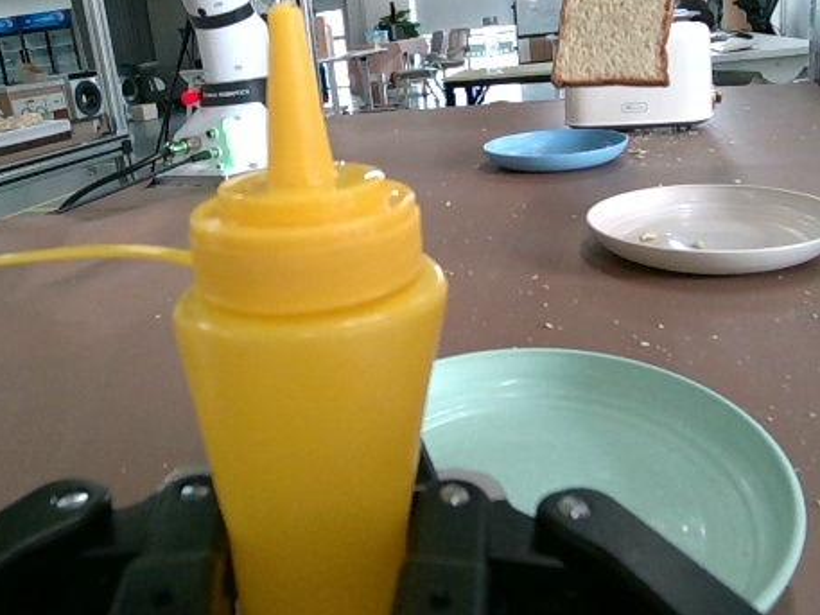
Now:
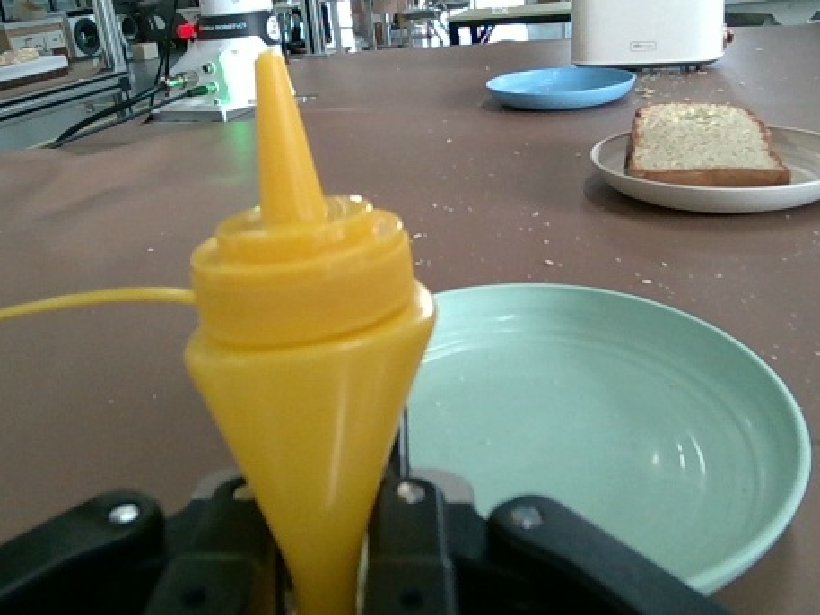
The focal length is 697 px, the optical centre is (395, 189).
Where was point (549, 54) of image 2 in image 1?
[544, 115]
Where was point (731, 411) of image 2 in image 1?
[729, 474]
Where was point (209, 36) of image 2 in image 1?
[212, 103]
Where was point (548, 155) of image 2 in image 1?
[545, 217]
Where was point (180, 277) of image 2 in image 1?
hidden
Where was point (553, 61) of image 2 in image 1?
[548, 123]
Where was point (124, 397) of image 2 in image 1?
[136, 466]
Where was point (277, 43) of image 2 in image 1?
hidden
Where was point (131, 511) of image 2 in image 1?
on the gripper
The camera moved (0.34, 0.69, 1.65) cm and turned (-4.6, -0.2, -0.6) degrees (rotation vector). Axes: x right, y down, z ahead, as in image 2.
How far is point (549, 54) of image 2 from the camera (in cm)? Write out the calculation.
Same point in image 1: (544, 115)
Lens distortion: small
With the camera's turn undone = (544, 115) rotated by (4.6, 0.2, 0.6) degrees = (549, 59)
Shift in y = 59 − 54 = 5 px, too small to triangulate
Depth ≈ 136.8 cm
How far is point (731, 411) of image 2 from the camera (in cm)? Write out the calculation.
Same point in image 1: (729, 474)
Lens distortion: small
With the camera's turn undone = (729, 474) rotated by (4.6, 0.2, 0.6) degrees = (720, 414)
Shift in x = 720 − 731 = -11 px
Pixels from centre = 720 − 395 = 325 px
Depth = (focal length × move right − pixels from centre × move ahead) ÷ shift = (697 × 0.34 − 325 × 1.65) ÷ (-11) = (236.98 − 536.25) ÷ (-11) = -299.27 ÷ (-11) = 27.2 cm
